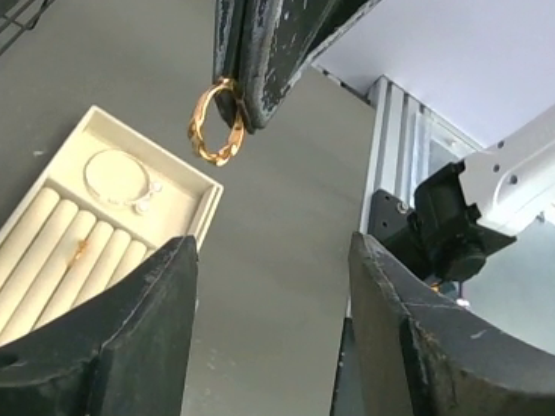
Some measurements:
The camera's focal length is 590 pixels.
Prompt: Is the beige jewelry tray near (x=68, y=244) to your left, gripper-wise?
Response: Yep

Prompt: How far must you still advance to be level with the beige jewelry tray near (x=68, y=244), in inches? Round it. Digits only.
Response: 6

